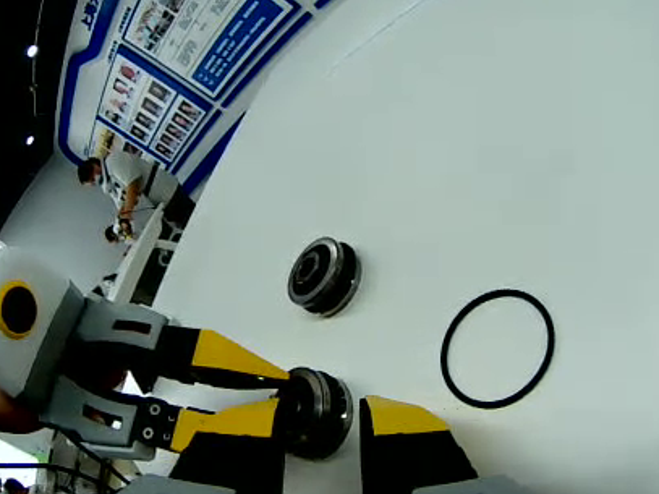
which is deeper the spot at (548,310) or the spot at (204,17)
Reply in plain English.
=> Comparing how far the spot at (548,310) and the spot at (204,17) are from the camera, the farther is the spot at (204,17).
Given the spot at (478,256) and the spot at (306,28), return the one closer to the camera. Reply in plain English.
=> For the spot at (478,256) versus the spot at (306,28), closer to the camera is the spot at (478,256).
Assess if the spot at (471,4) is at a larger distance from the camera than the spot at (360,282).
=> Yes.
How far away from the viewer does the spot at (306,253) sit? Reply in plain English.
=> In this image, the depth of the spot at (306,253) is roughly 20.0 cm.
